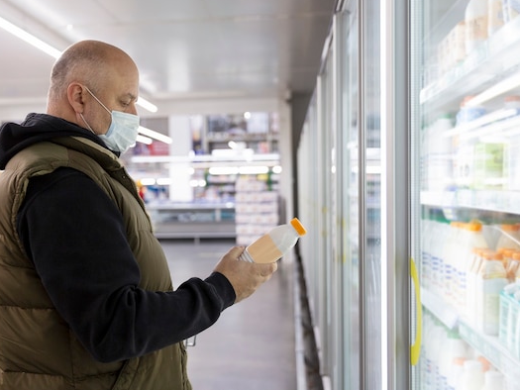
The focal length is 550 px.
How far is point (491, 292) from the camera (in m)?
1.405
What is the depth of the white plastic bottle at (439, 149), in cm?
163.9
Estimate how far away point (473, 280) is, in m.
1.479
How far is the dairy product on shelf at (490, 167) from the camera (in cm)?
139.4
